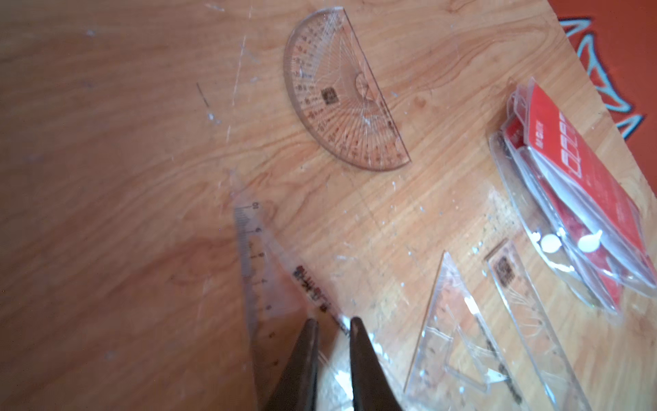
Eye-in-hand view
Input: Is the square code near x=504, y=270 on the left or right of the gripper as seen in the photo? Answer in JSON.
Output: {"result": "right"}
Input: What's the forward offset of the square code near x=504, y=270 from the fingertips along the tool axis in cm? Roughly is fine. Answer in JSON.
Output: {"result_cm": 5}
